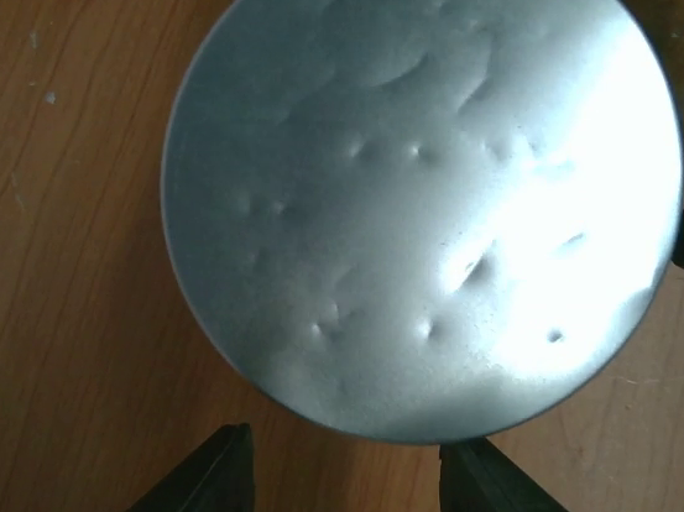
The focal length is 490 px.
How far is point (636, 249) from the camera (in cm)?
7.6
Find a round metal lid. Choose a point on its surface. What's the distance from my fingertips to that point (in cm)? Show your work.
Where the fingertips would meet: at (347, 456), depth ≈ 9.5 cm
Round metal lid: at (421, 183), depth ≈ 7.6 cm
Ahead = object depth − fingertip depth = 7.6 − 9.5 = -1.9 cm
Right of the fingertips ≈ 1.1 cm
Down from the fingertips ≈ -5.0 cm
Straight-line distance = √(ahead² + right² + down²) = √((-1.9)² + 1.1² + (-5.0)²) = 5.5 cm
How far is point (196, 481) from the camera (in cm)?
6.9
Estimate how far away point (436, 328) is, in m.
0.077
